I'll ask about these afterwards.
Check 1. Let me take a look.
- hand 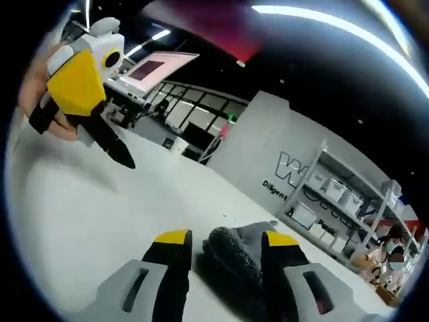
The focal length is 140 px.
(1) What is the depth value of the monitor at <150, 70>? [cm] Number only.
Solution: 38.7
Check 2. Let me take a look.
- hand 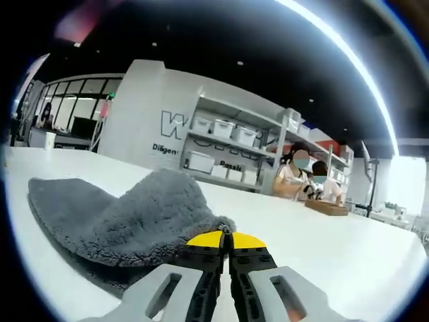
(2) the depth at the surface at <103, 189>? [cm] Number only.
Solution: 26.5
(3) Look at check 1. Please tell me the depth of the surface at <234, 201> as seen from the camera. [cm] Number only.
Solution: 57.3
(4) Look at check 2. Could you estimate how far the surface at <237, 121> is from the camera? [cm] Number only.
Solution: 267.7
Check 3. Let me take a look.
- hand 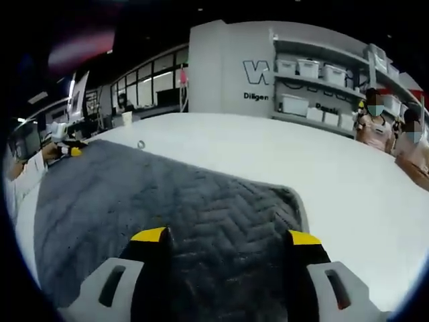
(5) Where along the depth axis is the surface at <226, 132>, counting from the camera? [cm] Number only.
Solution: 45.4
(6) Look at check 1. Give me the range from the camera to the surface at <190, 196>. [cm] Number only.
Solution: 34.2
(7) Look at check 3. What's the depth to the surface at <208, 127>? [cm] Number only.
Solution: 52.2
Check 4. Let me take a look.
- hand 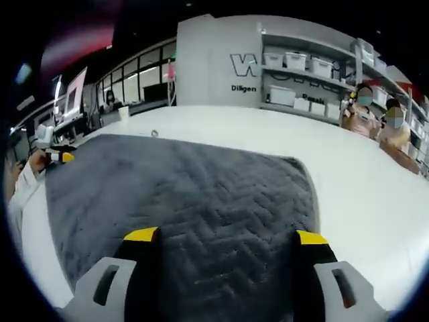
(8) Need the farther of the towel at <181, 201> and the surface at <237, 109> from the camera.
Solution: surface at <237, 109>
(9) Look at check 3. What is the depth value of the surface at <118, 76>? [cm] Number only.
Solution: 385.6
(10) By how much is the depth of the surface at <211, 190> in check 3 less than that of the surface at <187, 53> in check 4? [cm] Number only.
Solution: 190.0
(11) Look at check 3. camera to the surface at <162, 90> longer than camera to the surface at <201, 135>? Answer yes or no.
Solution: yes
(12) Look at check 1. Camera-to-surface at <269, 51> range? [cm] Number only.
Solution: 178.7
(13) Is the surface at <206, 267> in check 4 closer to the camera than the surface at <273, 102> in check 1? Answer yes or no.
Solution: yes
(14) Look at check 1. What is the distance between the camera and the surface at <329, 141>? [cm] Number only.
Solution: 215.8
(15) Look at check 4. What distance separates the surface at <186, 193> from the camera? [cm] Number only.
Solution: 16.4
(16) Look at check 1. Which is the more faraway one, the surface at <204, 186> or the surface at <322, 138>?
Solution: surface at <322, 138>
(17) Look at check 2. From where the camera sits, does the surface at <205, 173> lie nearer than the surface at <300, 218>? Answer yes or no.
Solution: no
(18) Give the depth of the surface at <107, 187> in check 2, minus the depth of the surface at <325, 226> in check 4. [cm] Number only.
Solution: 17.6
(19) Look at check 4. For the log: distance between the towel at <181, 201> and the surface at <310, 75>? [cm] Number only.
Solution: 208.2
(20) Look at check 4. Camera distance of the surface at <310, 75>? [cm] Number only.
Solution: 130.4
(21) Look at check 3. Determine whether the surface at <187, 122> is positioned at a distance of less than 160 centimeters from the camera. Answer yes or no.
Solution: yes
